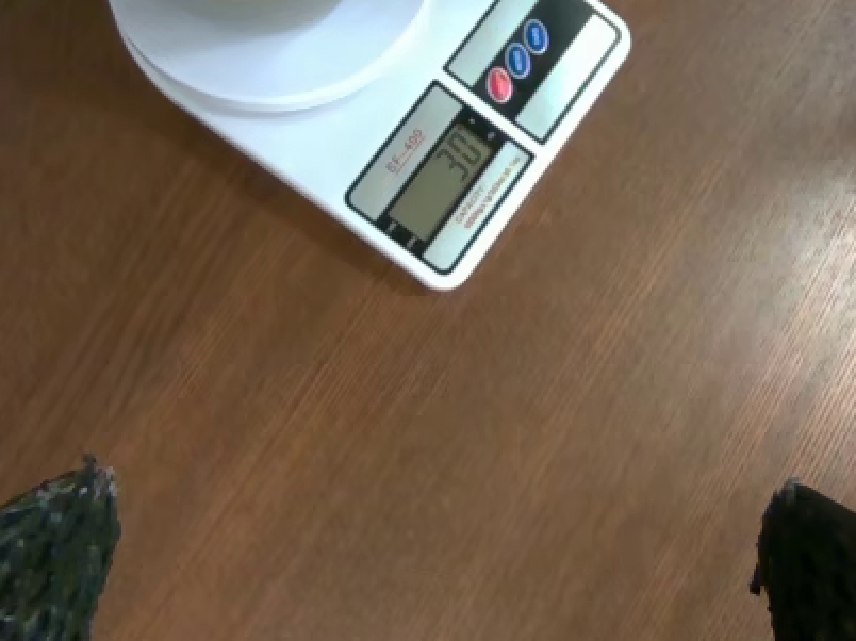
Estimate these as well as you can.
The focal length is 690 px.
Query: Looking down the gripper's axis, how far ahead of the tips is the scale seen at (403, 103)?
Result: 0.230 metres.
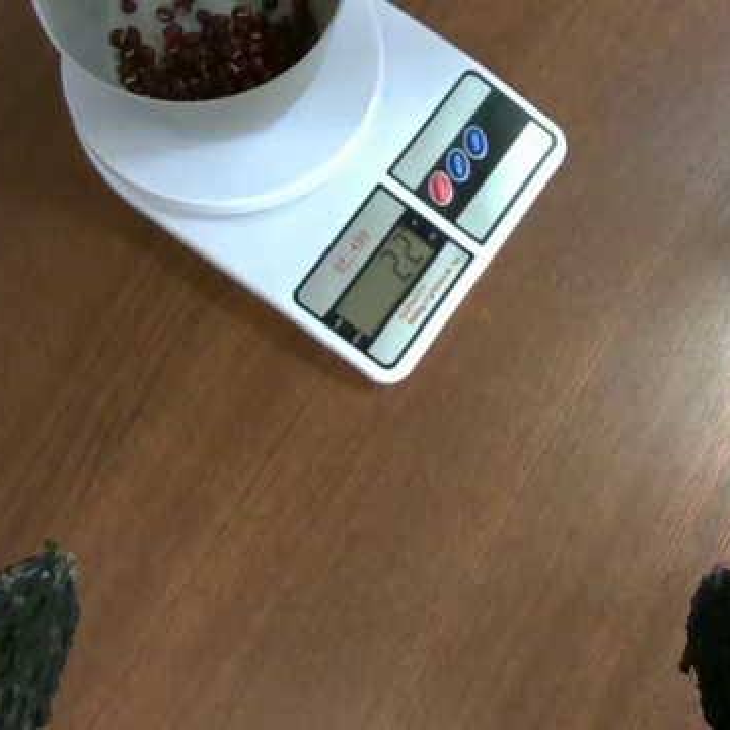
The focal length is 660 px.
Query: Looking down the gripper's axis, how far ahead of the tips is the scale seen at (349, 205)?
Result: 0.230 metres.
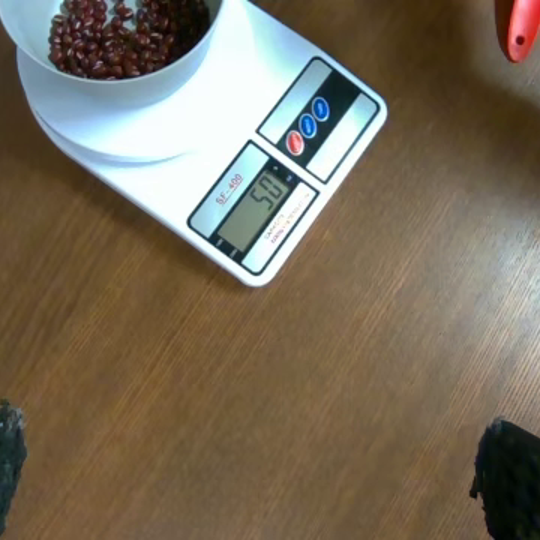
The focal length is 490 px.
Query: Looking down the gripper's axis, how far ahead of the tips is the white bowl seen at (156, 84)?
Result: 0.199 metres.
